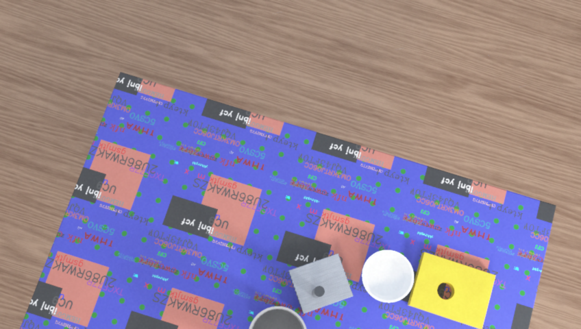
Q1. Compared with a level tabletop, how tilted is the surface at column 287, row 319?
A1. approximately 0°

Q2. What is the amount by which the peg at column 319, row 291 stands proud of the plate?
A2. approximately 2.6 inches

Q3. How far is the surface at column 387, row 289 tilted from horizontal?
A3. approximately 0°

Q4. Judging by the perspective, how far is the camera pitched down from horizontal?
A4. approximately 77°

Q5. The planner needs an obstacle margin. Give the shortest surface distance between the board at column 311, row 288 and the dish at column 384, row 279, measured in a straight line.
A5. approximately 0.8 inches

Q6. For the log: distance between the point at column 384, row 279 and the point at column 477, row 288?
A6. approximately 5.4 inches

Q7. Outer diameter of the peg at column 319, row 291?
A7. approximately 0.6 inches

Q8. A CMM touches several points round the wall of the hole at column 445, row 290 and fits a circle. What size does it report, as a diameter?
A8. approximately 1.0 inches

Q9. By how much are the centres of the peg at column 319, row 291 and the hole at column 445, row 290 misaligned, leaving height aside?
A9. approximately 7.6 inches

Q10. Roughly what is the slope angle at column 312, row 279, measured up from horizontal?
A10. approximately 0°

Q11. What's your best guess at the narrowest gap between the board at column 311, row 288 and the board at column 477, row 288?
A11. approximately 3.3 inches

